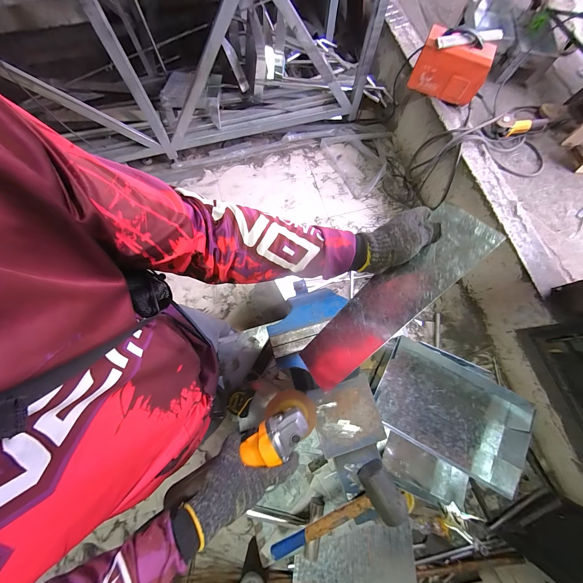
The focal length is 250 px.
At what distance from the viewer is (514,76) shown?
4.353 ft

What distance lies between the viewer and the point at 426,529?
109.6 centimetres

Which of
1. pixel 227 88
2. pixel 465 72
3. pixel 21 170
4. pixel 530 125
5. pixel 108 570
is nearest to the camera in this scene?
pixel 21 170

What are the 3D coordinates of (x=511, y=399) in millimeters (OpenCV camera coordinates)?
(585, 287, 668)

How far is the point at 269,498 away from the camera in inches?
27.23

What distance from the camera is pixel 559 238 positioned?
119.1cm

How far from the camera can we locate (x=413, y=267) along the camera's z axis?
1.342ft

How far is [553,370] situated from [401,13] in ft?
6.482

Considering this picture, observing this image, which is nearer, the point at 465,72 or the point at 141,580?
the point at 141,580

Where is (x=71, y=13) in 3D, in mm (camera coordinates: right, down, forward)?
(-1426, -1800, 1630)

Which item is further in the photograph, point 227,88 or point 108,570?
point 227,88

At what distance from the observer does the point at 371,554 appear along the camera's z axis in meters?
1.058

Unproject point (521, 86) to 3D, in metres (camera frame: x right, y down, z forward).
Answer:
(1.274, -1.136, 1.393)

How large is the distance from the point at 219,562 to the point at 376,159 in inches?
86.20

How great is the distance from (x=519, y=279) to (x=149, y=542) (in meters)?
1.426

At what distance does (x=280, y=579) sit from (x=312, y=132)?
7.570ft

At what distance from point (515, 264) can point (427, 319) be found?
1.466ft

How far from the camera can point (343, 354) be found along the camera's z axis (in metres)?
0.712

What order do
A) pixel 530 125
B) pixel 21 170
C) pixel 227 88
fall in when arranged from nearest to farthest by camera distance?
pixel 21 170 → pixel 530 125 → pixel 227 88

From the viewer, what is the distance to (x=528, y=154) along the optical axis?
4.308 feet

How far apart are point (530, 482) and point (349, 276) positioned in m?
1.260

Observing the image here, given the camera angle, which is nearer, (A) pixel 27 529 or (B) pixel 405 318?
(A) pixel 27 529

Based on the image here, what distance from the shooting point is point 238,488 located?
37.7 centimetres
